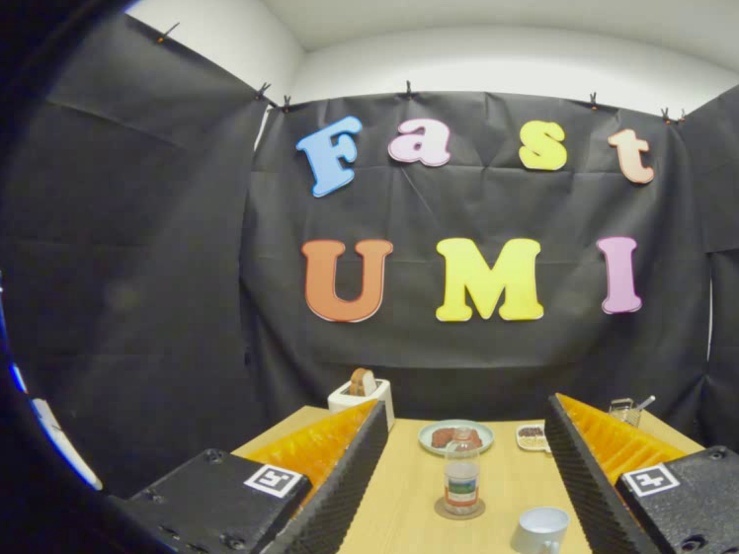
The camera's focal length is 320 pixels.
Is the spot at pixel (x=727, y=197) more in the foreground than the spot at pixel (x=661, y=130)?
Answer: yes
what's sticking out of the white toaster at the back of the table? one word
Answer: Bread
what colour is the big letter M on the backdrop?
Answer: The letter M is yellow.
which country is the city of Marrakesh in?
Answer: Morocco
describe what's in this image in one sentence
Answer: A two-jawed gripper reaches over a wooden table with a toaster, a plate of food, a clear container and a mug, in front of a black backdrop with colourful letters spelling Fast UMI.
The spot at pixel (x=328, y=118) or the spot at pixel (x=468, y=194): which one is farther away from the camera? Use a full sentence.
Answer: When the spot at pixel (x=328, y=118) and the spot at pixel (x=468, y=194) are compared by camera distance, the farther is the spot at pixel (x=328, y=118).
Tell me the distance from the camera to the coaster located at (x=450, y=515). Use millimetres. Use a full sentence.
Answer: Seen from the camera, the coaster located at (x=450, y=515) lies at a depth of 407 millimeters.
